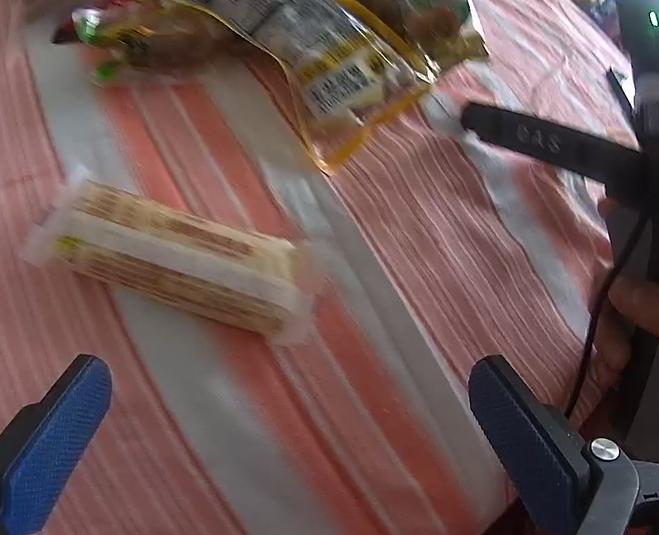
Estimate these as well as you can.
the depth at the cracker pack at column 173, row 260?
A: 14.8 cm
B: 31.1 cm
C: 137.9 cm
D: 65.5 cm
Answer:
A: 14.8 cm
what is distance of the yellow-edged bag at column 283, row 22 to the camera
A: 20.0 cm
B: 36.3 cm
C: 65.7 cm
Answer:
A: 20.0 cm
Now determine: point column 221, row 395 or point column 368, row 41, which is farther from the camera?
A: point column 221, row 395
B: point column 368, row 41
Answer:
B: point column 368, row 41
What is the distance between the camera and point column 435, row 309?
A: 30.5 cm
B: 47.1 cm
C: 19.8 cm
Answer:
C: 19.8 cm
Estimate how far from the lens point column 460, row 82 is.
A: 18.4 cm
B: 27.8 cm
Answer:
B: 27.8 cm
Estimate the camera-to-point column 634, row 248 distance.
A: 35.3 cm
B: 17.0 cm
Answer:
B: 17.0 cm
